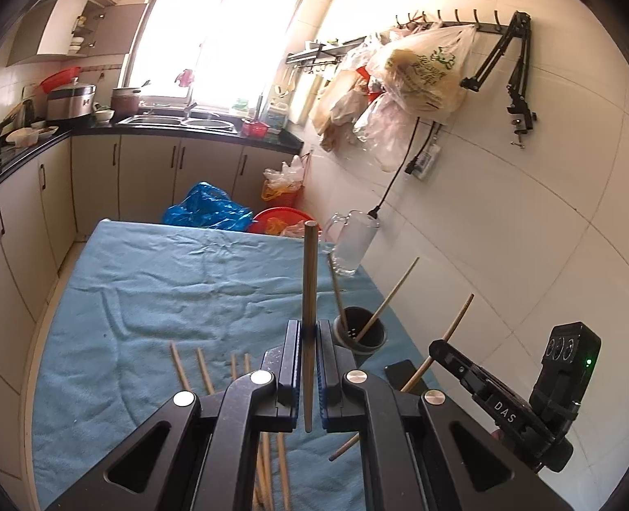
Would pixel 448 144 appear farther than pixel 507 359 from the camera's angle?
Yes

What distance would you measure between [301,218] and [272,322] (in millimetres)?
694

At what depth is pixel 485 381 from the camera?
13.7 centimetres

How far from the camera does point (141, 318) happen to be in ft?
1.04

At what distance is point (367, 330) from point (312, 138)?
3.946 feet

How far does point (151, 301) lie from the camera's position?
0.35 meters

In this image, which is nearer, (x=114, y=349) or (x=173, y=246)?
(x=114, y=349)

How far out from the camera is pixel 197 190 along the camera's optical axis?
0.88 metres

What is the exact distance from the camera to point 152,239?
1.545 feet

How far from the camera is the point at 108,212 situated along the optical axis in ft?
3.74

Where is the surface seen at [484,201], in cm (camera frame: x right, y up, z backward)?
(41.0, 13.3, -49.5)

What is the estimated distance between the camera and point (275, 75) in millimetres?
1455

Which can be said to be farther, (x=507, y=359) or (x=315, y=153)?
(x=315, y=153)

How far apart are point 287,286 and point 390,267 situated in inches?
15.37

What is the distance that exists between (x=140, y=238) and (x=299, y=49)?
5.666ft

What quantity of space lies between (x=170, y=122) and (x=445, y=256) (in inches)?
62.37

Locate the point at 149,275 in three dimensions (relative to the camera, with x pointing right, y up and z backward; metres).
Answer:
(-0.305, -0.035, -0.394)

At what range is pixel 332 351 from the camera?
9.4 centimetres

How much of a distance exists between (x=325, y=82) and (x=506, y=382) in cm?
146.0

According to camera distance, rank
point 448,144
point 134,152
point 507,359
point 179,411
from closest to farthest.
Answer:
1. point 179,411
2. point 507,359
3. point 448,144
4. point 134,152

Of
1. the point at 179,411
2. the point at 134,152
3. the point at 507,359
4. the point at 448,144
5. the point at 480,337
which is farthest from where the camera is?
the point at 134,152

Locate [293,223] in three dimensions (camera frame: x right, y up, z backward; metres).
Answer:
(-0.090, 0.139, -1.065)

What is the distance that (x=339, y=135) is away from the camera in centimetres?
102.0
